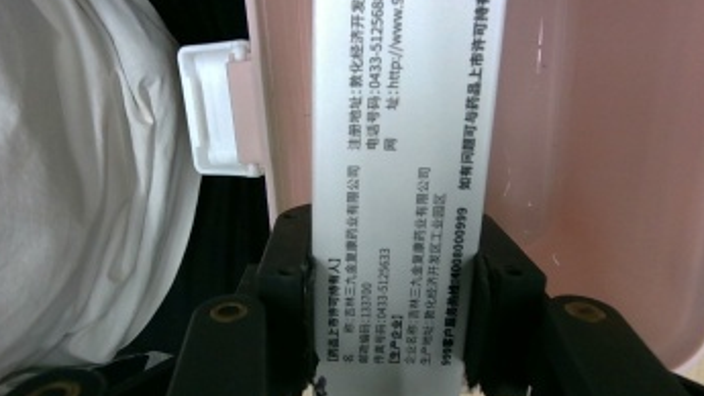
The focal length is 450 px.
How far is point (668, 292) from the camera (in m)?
0.18
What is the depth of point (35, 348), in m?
0.30
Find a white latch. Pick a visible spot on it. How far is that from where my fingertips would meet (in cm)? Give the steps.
Where the fingertips would meet: pixel (374, 237), depth ≈ 11.2 cm
White latch: pixel (237, 147), depth ≈ 14.3 cm
Forward = object depth − fingertip depth = 14.3 − 11.2 = 3.1 cm
Right of the fingertips ≈ -4.2 cm
Down from the fingertips ≈ -2.7 cm
Total distance = √(forward² + right² + down²) = √(3.1² + (-4.2)² + (-2.7)²) = 5.9 cm
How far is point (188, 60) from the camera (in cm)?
15.9
